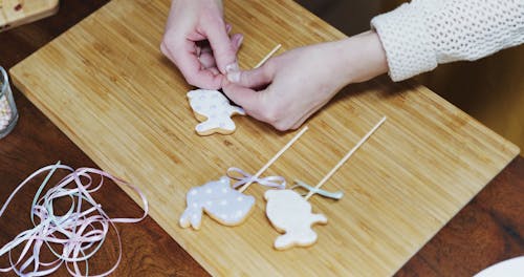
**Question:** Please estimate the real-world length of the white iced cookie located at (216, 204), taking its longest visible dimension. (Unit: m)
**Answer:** About 0.069m, I think.

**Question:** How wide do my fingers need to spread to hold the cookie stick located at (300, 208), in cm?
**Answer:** Maybe 6.2cm.

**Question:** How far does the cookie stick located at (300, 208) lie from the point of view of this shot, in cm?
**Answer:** It's 108.4cm away.

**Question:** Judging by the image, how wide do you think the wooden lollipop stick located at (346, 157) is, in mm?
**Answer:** I'd say 4mm.

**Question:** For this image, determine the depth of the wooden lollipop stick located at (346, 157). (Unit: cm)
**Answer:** 113.1cm from the camera.

